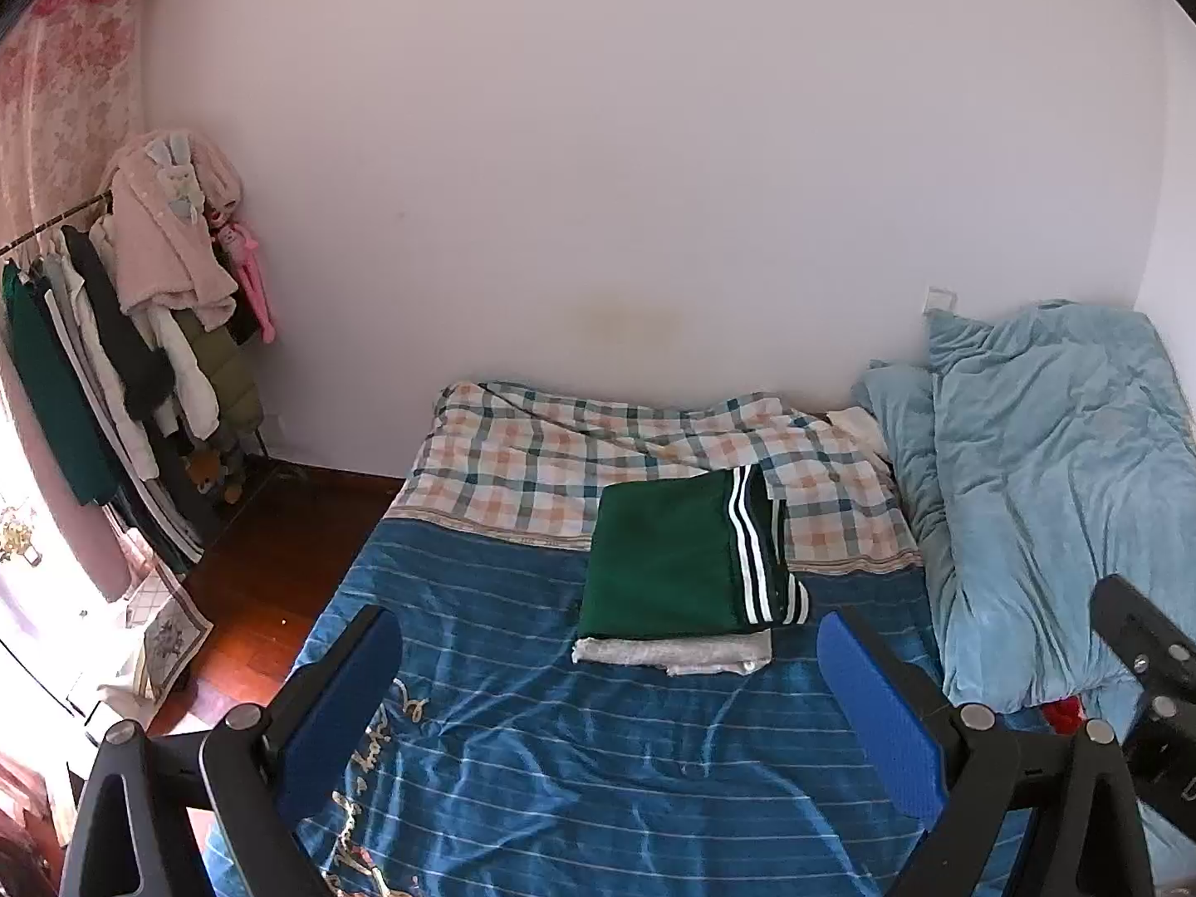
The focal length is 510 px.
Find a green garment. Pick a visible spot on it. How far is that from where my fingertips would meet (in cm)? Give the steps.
Where the fingertips would meet: pixel (607, 584), depth ≈ 13.1 cm
Green garment: pixel (684, 555), depth ≈ 74.1 cm
Forward = object depth - fingertip depth = 74.1 - 13.1 = 61.0 cm
Right of the fingertips ≈ 11.4 cm
Down from the fingertips ≈ 11.9 cm
Distance = sqrt(forward^2 + right^2 + down^2) = sqrt(61.0^2 + 11.4^2 + 11.9^2) = 63.2 cm
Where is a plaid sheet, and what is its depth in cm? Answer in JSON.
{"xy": [513, 461], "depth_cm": 108.4}
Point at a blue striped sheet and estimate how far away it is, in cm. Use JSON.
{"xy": [564, 814], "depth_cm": 53.1}
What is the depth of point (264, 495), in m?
1.61
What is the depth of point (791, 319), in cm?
109.1
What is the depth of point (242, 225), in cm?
110.3
